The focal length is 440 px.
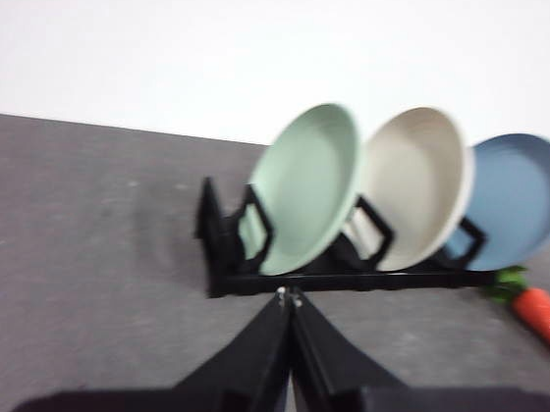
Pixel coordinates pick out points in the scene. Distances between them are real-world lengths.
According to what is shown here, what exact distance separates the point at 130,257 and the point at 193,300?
0.091 meters

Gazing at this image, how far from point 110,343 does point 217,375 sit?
333 millimetres

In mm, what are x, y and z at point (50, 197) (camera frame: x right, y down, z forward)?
(-267, -10, 544)

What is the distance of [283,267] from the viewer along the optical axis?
460 millimetres

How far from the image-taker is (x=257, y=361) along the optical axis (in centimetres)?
8.8

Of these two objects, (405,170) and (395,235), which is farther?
(405,170)

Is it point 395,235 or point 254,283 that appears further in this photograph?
point 395,235

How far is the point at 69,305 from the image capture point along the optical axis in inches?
15.92

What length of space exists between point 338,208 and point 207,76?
44.5cm

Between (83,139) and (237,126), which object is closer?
(83,139)

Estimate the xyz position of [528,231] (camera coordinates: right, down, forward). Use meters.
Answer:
(0.317, 0.033, 0.549)

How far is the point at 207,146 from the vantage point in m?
0.789

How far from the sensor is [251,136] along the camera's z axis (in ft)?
2.804

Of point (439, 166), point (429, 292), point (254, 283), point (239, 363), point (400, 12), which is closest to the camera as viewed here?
point (239, 363)

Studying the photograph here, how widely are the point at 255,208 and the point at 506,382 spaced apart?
1.031 ft

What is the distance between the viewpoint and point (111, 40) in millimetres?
697

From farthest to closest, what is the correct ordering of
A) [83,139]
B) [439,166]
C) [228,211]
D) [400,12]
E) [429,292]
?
[400,12] > [83,139] > [228,211] > [429,292] > [439,166]

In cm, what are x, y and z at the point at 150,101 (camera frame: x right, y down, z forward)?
(-20.9, -17.6, 76.4)

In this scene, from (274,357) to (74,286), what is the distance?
1.255 feet

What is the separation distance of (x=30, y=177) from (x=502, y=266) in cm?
59.7

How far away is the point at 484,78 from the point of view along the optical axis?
36.27 inches

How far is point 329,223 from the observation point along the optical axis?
42.8 centimetres

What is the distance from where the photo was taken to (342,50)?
809 mm
